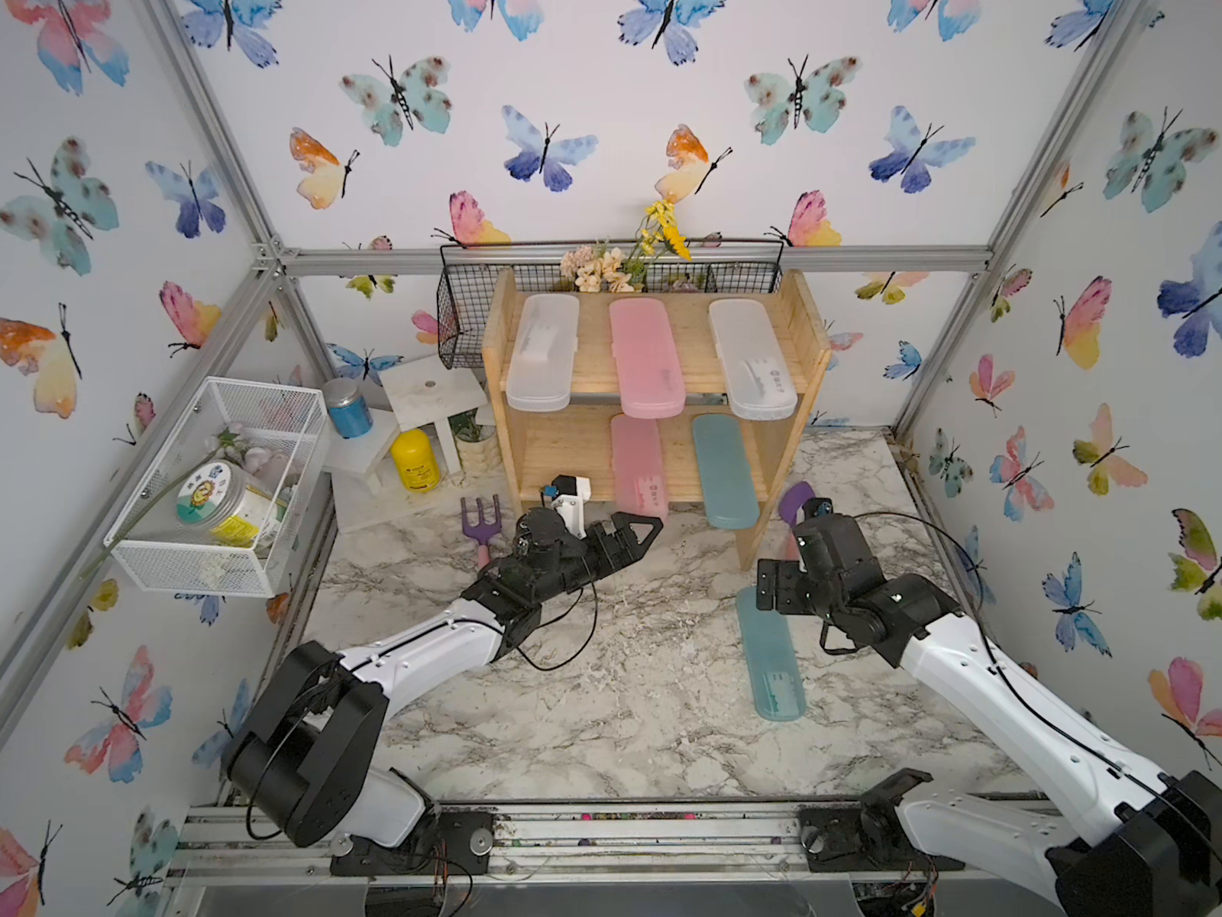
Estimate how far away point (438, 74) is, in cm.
78.2
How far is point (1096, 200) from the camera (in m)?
0.765
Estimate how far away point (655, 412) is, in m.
0.658
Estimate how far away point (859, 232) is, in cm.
95.4
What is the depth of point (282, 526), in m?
0.682
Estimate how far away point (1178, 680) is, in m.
0.665
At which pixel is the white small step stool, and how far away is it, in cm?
(406, 455), 103.8 cm
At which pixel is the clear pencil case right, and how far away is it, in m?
(757, 377), 0.671 m
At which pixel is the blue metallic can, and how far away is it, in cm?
(348, 411), 97.3 cm
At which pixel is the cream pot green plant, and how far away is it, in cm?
(465, 428), 107.8 cm
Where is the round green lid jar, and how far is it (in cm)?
(218, 495), 63.9 cm
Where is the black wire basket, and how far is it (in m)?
(465, 274), 0.954 m
